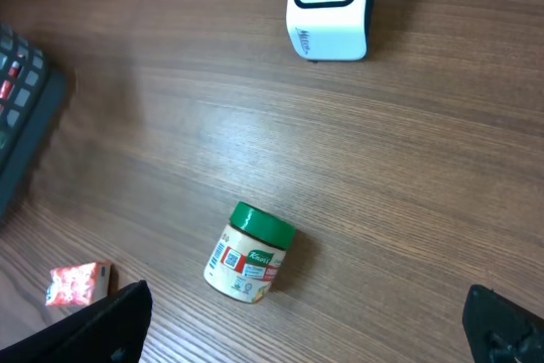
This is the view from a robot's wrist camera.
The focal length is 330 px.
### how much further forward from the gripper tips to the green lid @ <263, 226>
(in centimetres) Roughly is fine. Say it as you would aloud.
Eighteen centimetres

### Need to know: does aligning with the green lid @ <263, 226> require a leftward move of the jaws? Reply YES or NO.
YES

